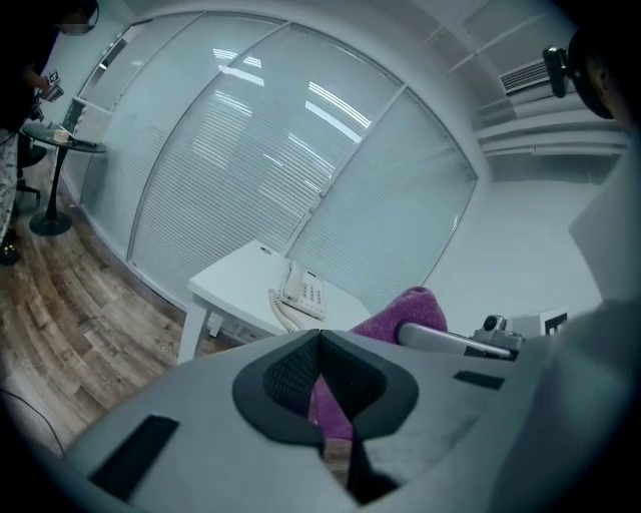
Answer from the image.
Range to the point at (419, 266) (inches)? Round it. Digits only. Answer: 43
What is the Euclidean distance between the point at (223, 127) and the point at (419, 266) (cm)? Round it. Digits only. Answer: 166
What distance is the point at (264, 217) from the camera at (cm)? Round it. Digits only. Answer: 83
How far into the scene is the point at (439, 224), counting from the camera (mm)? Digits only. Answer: 1035
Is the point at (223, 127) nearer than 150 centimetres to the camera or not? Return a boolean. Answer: true
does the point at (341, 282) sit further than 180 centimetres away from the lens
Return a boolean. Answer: false
